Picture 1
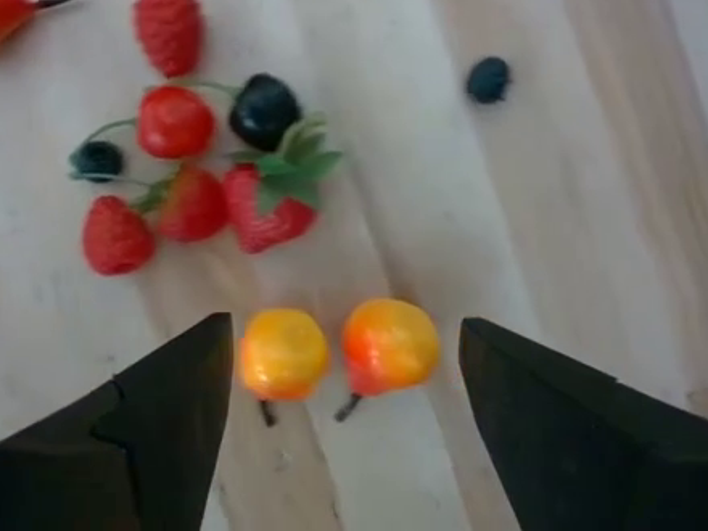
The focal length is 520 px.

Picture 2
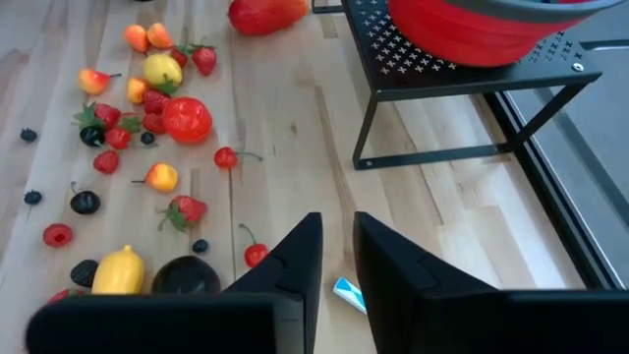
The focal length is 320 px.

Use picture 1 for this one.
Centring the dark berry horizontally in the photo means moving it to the left.
